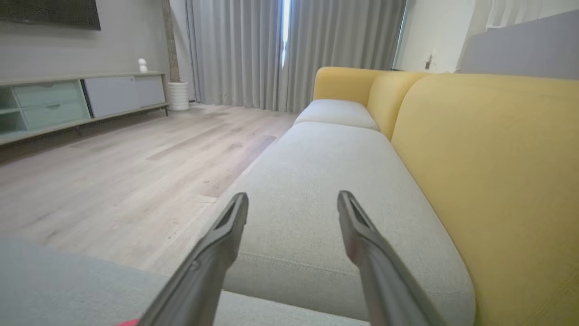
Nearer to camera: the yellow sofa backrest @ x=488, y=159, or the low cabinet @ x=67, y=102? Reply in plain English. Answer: In this photo, of the yellow sofa backrest @ x=488, y=159 and the low cabinet @ x=67, y=102, the one closer to the camera is the yellow sofa backrest.
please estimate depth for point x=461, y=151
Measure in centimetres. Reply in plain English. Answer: Point x=461, y=151 lies at roughly 56.4 centimetres from the camera.
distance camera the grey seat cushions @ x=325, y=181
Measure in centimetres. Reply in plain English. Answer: In camera coordinates, the grey seat cushions @ x=325, y=181 has a depth of 61.3 centimetres.
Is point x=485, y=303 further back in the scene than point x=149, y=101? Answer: no
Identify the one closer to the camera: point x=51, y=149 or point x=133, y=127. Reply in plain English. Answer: Between point x=51, y=149 and point x=133, y=127, the one closer to the camera is point x=51, y=149.
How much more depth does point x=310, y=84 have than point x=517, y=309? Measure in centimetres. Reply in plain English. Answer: Measured from the camera, point x=310, y=84 sits behind point x=517, y=309 by 284.2 centimetres.
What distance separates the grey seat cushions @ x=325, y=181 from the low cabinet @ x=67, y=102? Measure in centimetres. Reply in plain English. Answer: The distance separating the grey seat cushions @ x=325, y=181 and the low cabinet @ x=67, y=102 is roughly 214.1 centimetres.
